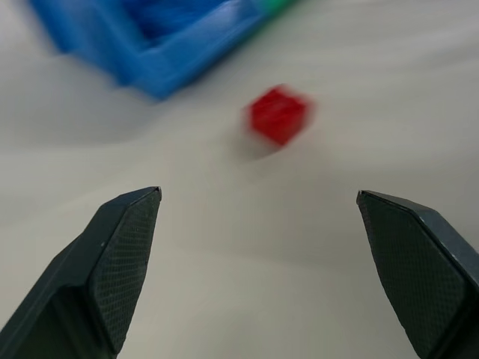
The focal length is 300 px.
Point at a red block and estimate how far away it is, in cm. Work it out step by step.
Location: (278, 114)
Edges: (252, 102), (303, 128)
Size in the image = sqrt((303 - 252)^2 + (128 - 102)^2) = 57 px
Real size ≈ 3.7 cm
Distance = focal length * real size / size in the image = 300 * 3.7 / 57 = 19.5 cm
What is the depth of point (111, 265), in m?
0.06
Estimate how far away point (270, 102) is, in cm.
19.1
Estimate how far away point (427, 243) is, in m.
0.07
